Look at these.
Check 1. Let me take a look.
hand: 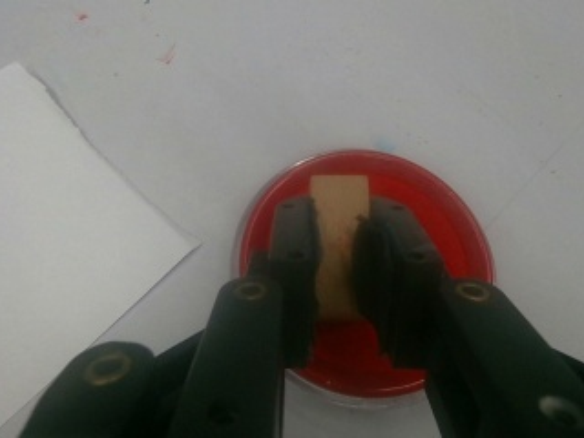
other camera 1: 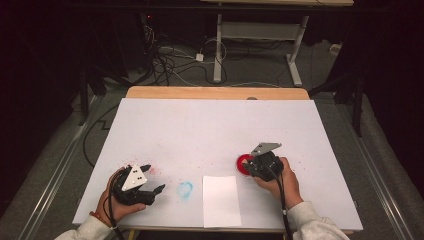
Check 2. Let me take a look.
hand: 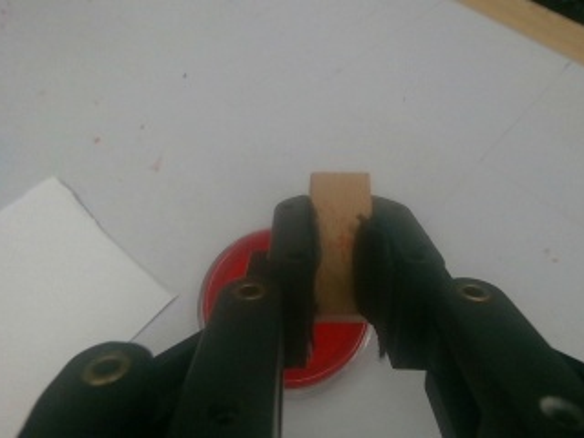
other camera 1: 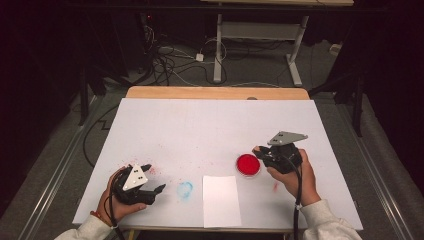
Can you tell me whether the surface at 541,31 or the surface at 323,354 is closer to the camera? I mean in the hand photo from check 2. surface at 323,354
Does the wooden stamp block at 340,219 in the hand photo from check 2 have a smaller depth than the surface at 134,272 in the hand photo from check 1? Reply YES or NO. YES
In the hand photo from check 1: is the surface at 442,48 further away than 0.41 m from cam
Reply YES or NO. NO
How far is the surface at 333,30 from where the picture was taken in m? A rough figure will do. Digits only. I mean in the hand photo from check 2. 0.32
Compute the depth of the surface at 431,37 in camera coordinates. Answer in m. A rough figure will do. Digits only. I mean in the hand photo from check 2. 0.32
